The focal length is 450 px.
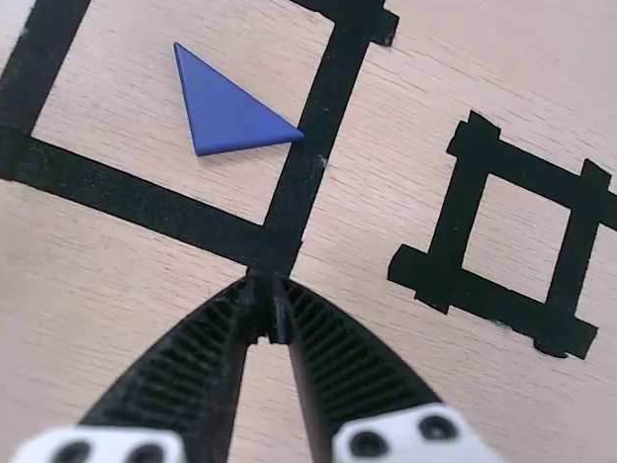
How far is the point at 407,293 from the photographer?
21.1cm

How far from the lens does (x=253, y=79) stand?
201mm

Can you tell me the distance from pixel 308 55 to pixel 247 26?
3.0 centimetres

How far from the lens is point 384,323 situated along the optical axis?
207 millimetres

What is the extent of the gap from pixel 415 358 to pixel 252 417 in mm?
78

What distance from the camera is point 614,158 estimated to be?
0.244 m

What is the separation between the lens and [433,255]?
8.47 inches

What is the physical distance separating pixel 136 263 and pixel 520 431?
194mm

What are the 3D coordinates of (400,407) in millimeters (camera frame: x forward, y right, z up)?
(85, 17, -33)

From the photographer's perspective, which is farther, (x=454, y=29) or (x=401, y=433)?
(x=454, y=29)

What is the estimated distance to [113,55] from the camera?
188 mm

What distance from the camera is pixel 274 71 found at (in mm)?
204

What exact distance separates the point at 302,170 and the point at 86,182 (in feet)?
0.296

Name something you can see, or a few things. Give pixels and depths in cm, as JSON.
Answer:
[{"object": "blue triangle", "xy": [228, 110], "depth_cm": 18.9}]

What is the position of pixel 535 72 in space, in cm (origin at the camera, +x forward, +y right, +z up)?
(23.6, 11.8, 8.2)

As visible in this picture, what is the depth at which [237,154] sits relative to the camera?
19.7 centimetres

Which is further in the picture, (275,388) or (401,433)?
(275,388)

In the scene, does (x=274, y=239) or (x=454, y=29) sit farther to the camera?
(x=454, y=29)
